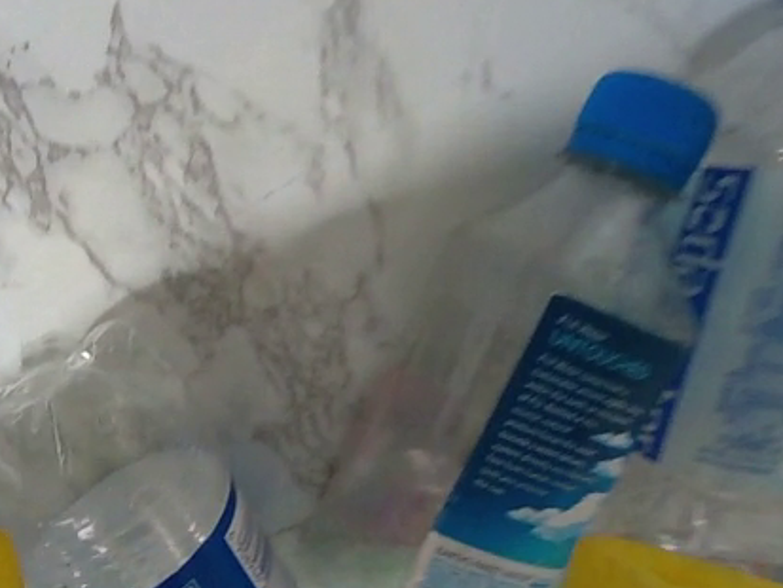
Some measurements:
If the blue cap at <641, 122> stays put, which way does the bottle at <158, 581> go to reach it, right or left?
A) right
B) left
A
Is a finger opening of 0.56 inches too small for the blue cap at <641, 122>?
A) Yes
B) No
A
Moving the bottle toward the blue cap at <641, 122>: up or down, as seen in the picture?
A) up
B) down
A
